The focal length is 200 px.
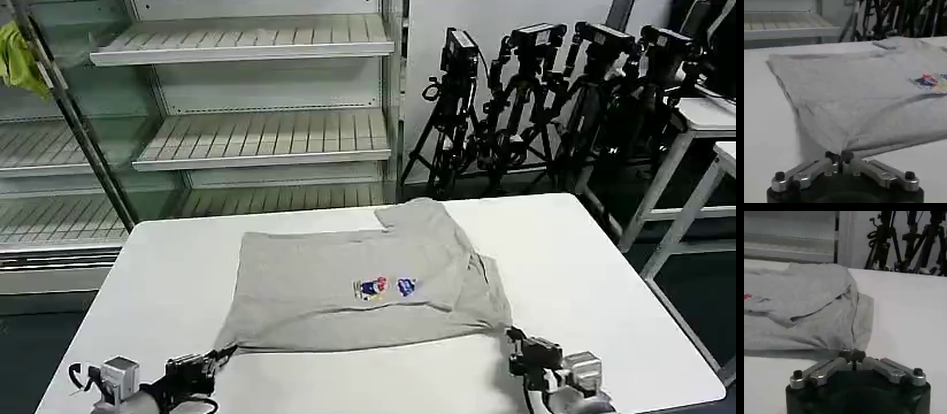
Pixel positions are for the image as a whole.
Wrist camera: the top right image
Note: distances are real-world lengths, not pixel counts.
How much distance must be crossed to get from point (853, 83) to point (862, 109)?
9.5 centimetres

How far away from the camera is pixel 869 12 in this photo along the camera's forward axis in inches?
45.56

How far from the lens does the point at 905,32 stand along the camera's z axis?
151.2 cm

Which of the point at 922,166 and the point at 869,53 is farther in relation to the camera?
the point at 869,53

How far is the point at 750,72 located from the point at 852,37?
0.653m

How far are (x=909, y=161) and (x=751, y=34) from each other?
2.769ft

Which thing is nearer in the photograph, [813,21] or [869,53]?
[869,53]

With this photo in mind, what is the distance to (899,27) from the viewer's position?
4.380ft

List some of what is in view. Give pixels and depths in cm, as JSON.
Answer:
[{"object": "T-shirt", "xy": [885, 101], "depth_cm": 35.2}]

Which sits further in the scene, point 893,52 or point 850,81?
point 893,52

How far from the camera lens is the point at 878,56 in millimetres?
547

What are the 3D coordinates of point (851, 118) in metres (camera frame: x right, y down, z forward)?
(0.008, 0.026, 0.299)

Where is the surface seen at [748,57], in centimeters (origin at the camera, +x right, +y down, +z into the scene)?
(-23.5, -10.7, 45.7)

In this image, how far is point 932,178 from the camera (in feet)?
0.759

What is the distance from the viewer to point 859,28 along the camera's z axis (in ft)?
4.239

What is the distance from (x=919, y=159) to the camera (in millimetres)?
252

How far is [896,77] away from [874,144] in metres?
0.236

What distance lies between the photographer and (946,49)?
648mm
